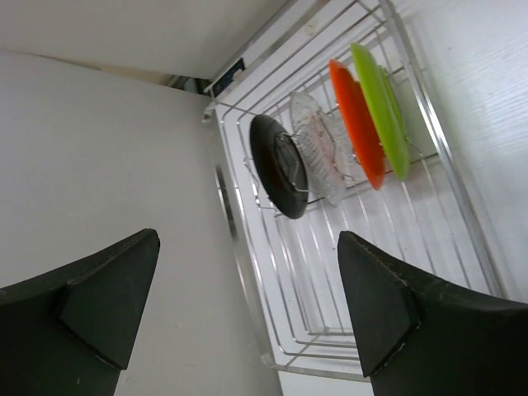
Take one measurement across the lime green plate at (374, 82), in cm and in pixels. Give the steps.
Actual span ≈ 12.9 cm
Edges: (360, 44), (407, 172)
Span in the image = √((407 - 360)² + (172 - 44)²) = 136 px
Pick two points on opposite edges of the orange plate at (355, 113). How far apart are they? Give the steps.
Actual span ≈ 13.3 cm
Edges: (336, 60), (381, 185)
Span in the image = √((381 - 336)² + (185 - 60)²) = 133 px
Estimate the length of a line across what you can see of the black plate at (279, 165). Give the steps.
Actual span ≈ 14.3 cm
Edges: (261, 115), (298, 218)
Span in the image = √((298 - 261)² + (218 - 115)²) = 109 px
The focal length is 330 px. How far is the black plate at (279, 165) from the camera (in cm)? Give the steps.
Distance = focal length · actual span / span in the image = 330 · 14.3 / 109 = 43.3 cm
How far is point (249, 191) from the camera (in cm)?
61.7
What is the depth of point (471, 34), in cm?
33.7
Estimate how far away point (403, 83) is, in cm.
39.1
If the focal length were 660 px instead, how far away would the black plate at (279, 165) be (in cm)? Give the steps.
Distance = focal length · actual span / span in the image = 660 · 14.3 / 109 = 86.6 cm
